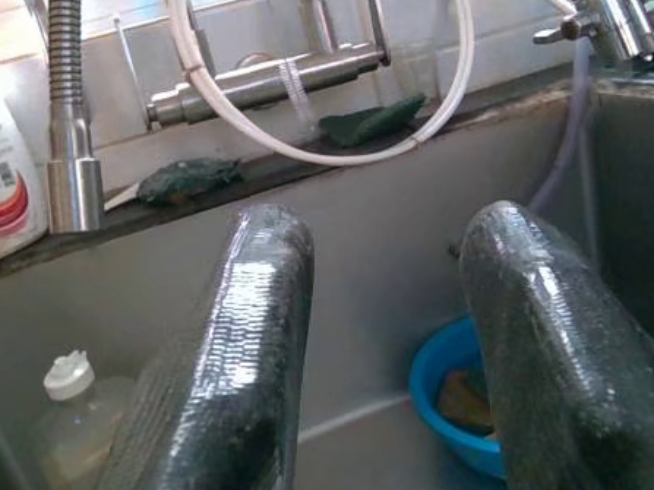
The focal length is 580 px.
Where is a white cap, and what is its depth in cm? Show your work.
Pixel: (69, 378)
Opposite edges: (59, 357), (76, 396)
Span in the image = √((76 − 59)² + (396 − 357)²) = 43 px
Real span ≈ 2.6 cm
Depth = focal length × real span ÷ span in the image = 580 × 2.6 ÷ 43 = 35.1 cm
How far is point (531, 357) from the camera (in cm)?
6.9
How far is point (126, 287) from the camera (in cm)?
40.3
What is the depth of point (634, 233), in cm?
45.7
